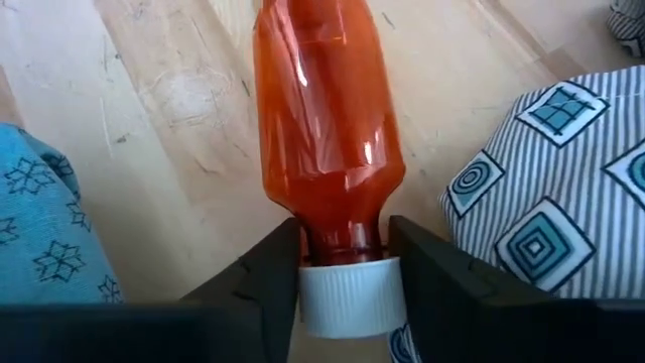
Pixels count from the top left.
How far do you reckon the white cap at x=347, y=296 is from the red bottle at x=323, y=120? 47 mm
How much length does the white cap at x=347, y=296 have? 27 mm
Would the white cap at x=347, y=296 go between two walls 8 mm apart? No
